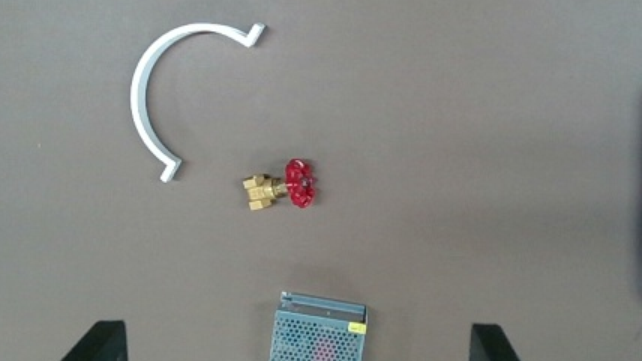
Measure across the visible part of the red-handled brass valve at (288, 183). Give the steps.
Actual size: about 7.7 cm
Opposite edges: (243, 185), (314, 182)
Apparent size = sqrt((314 - 243)^2 + (185 - 182)^2) = 71 px
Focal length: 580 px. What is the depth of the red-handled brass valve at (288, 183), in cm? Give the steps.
Distance from the camera = focal length * actual size / apparent size = 580 * 7.7 / 71 = 62.9 cm
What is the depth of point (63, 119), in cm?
64.9
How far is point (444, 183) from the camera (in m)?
0.637
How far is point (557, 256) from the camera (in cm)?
64.1
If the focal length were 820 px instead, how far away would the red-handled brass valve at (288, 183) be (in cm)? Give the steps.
Distance from the camera = focal length * actual size / apparent size = 820 * 7.7 / 71 = 88.9 cm
